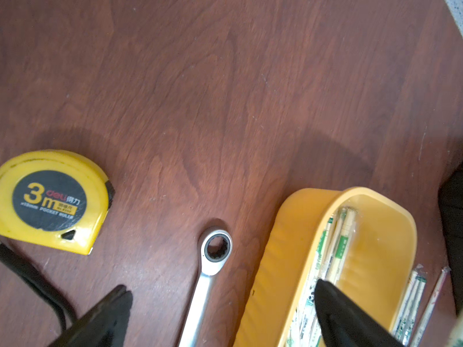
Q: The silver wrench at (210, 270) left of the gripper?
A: Yes
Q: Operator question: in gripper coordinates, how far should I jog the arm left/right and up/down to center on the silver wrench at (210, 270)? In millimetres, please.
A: left: 14, down: 65
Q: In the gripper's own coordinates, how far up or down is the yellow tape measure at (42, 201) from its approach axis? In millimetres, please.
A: up: 25
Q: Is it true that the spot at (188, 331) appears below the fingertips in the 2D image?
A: Yes
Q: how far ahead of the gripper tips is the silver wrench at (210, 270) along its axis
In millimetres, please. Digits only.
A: 60
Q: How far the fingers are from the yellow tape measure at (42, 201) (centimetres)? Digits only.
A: 11.3
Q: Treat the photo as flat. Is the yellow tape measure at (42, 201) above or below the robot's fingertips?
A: Above
